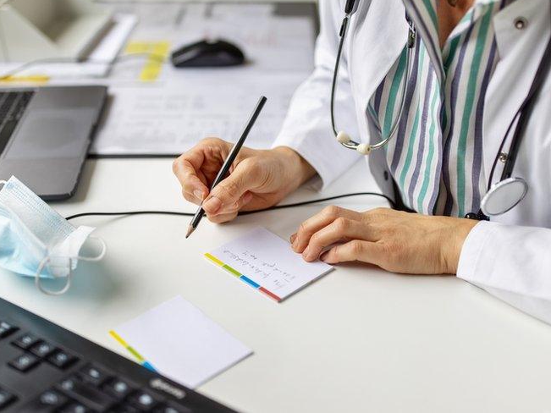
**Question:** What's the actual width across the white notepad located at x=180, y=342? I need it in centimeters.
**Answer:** 6.3 centimeters

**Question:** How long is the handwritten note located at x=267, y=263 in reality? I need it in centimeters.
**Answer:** 10.5 centimeters

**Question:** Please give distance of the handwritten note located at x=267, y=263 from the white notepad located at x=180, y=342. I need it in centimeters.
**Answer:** 13.2 centimeters

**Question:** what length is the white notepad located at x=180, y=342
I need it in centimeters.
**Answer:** 10.8 centimeters

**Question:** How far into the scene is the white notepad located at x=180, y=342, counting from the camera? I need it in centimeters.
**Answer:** 91.5 centimeters

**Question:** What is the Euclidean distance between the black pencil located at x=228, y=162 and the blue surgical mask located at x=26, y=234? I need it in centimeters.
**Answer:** 21.8 centimeters

